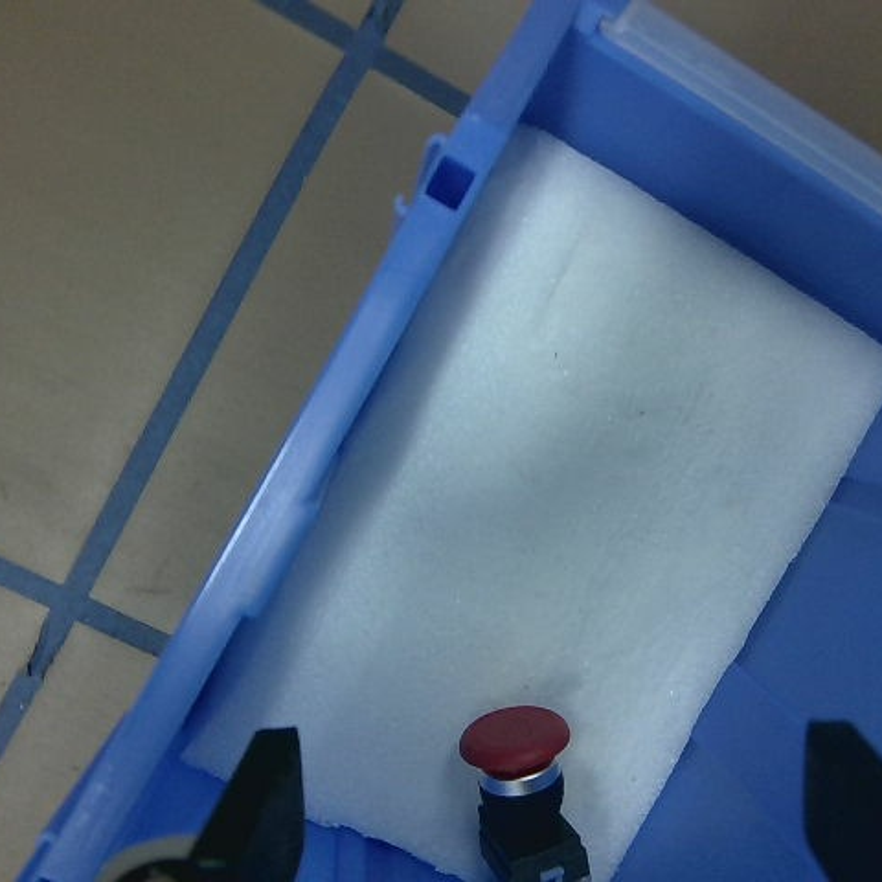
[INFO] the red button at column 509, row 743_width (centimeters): 3.7
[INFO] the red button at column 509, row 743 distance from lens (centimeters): 28.8
